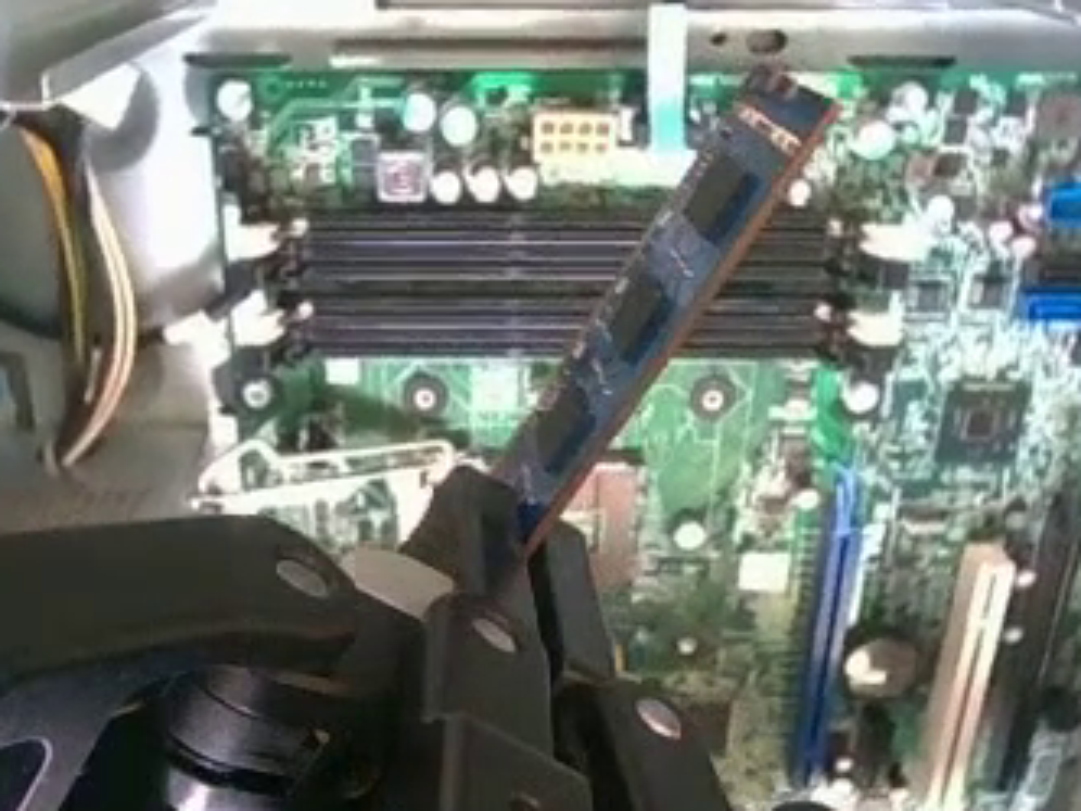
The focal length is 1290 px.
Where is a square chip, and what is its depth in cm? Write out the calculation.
Pixel: (984, 412)
Edge pixels: (942, 423), (1024, 423)
Apparent size = 1024 - 942 = 82 px
Real size ≈ 2.2 cm
Depth = focal length · real size / apparent size = 1290 · 2.2 / 82 = 34.6 cm
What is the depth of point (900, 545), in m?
0.358
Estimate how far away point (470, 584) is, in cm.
14.1
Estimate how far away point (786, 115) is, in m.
0.140
